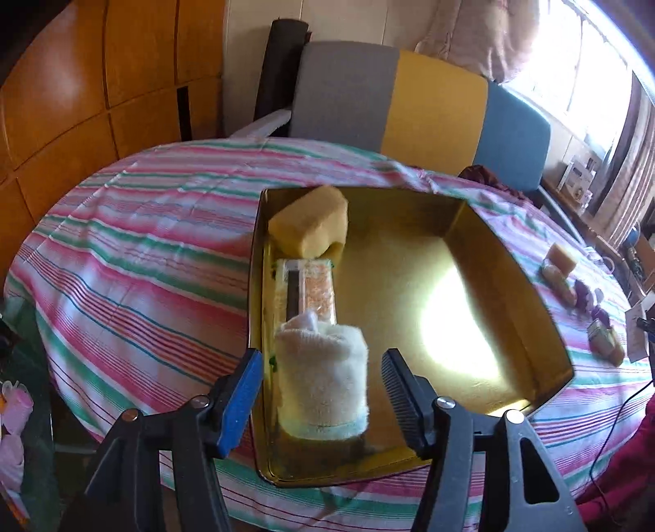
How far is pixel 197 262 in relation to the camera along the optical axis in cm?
25.3

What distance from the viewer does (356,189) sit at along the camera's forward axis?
28.2 centimetres

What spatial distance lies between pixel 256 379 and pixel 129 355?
0.161 metres

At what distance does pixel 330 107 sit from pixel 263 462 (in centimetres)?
105.0

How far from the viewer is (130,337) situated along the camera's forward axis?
18.1 centimetres

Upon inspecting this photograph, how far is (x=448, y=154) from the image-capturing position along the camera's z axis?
2.635ft

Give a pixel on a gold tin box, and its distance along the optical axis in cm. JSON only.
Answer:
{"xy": [512, 262], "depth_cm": 22.6}

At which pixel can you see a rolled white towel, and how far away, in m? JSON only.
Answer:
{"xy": [321, 380], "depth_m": 0.128}

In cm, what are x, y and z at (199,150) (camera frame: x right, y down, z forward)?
(-27.7, -30.8, 46.3)

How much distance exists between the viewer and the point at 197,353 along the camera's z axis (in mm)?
185

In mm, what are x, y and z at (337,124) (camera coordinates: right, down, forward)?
(63, -629, 837)

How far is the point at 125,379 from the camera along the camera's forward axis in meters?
0.156

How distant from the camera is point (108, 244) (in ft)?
0.851

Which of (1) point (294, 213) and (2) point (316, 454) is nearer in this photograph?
(2) point (316, 454)

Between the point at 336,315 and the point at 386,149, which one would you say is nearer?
the point at 336,315

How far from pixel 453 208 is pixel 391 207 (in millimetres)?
95

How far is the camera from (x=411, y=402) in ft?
0.251

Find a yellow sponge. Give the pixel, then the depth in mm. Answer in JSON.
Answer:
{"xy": [309, 218], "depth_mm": 238}

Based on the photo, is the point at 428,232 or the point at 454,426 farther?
the point at 428,232

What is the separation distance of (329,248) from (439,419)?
0.761ft
